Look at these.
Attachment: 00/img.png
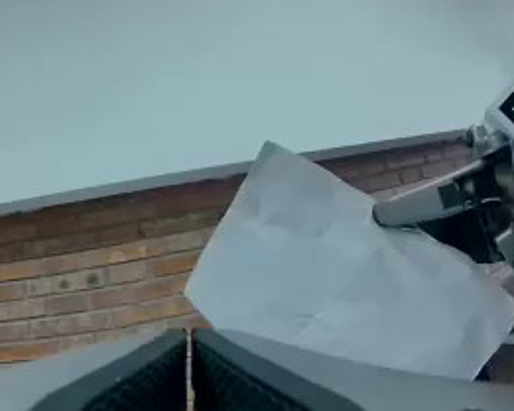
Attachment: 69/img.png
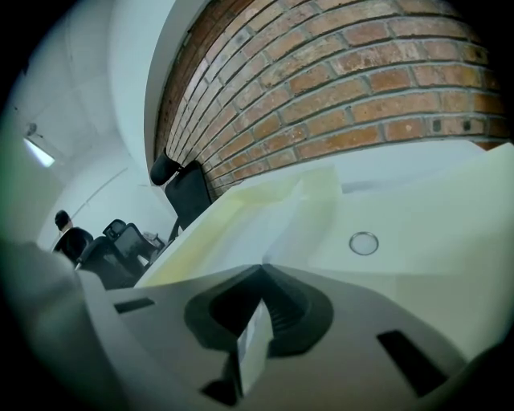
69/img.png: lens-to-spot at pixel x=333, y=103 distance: 0.220 metres
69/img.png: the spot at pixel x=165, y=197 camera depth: 2.449 metres
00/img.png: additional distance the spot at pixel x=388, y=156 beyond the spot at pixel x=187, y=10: 0.241 metres
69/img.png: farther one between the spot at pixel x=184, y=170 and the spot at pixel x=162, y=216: the spot at pixel x=162, y=216
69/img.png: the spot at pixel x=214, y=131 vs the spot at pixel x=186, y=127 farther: the spot at pixel x=186, y=127
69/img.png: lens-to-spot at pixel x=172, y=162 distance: 0.642 metres
